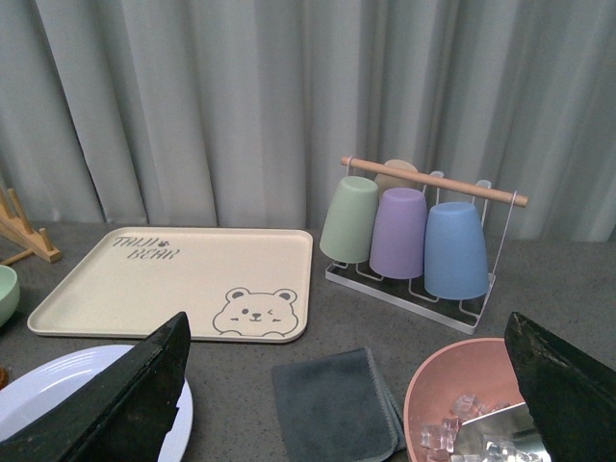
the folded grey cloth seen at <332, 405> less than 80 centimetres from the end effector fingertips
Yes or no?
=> Yes
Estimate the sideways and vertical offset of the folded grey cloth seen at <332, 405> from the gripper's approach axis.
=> 1.7 centimetres right; 28.8 centimetres down
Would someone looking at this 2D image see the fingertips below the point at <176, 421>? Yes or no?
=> No
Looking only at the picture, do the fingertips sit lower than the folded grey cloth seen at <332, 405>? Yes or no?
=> No
